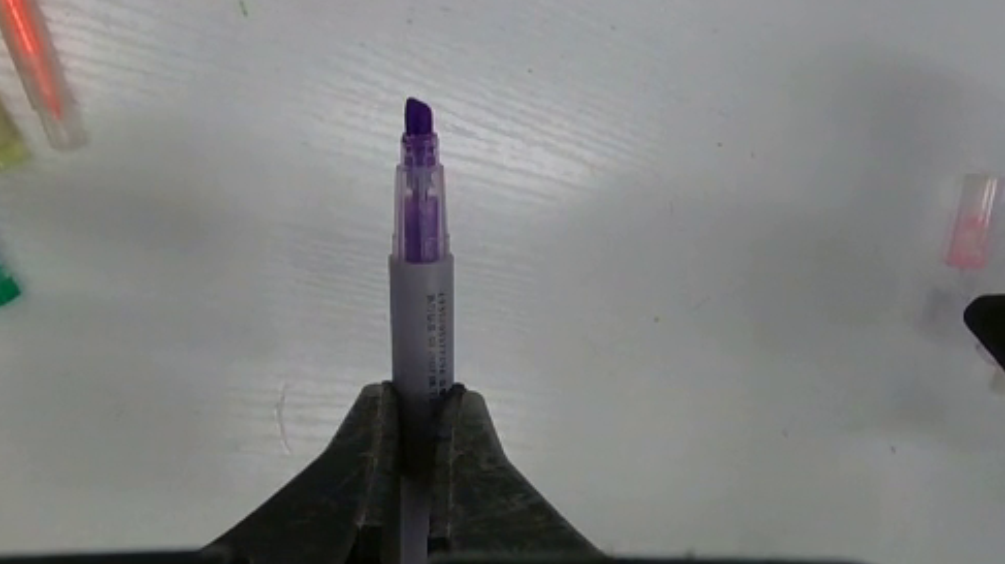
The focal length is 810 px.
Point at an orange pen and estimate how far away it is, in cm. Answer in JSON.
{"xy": [19, 5], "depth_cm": 18.7}
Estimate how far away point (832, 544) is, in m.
0.347
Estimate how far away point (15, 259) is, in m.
0.202
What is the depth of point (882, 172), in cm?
31.0
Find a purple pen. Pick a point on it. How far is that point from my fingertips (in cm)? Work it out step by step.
Where the fingertips would meet: pixel (426, 405), depth ≈ 14.9 cm
Purple pen: pixel (422, 290), depth ≈ 13.7 cm
Ahead = object depth − fingertip depth = 13.7 − 14.9 = -1.2 cm
Right of the fingertips ≈ 0.0 cm
Down from the fingertips ≈ -2.1 cm
Total distance = √(ahead² + right² + down²) = √((-1.2)² + 0.0² + (-2.1)²) = 2.4 cm
